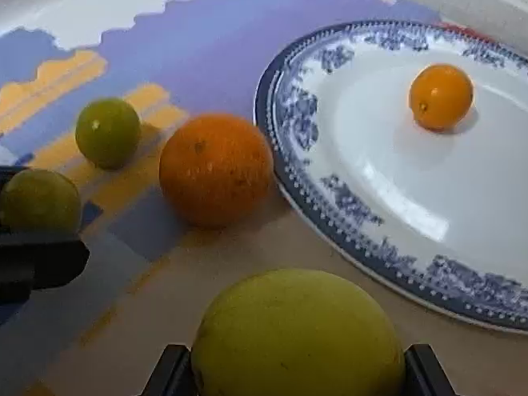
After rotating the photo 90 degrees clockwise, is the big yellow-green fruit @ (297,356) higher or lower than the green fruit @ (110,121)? lower
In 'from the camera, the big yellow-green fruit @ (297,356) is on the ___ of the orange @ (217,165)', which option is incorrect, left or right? left
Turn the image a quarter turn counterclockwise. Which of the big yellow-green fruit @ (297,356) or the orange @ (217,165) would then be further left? the orange
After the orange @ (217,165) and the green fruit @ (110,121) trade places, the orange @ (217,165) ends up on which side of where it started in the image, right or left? left
